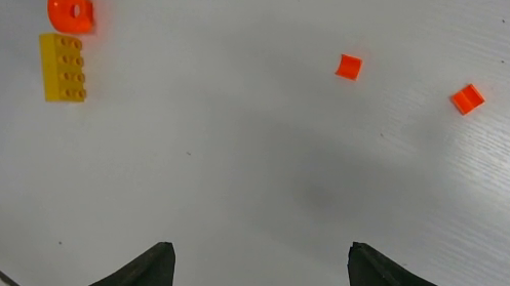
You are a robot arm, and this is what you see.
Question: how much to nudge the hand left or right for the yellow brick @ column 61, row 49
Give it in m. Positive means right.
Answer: -0.195

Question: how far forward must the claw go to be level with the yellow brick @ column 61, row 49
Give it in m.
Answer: 0.278

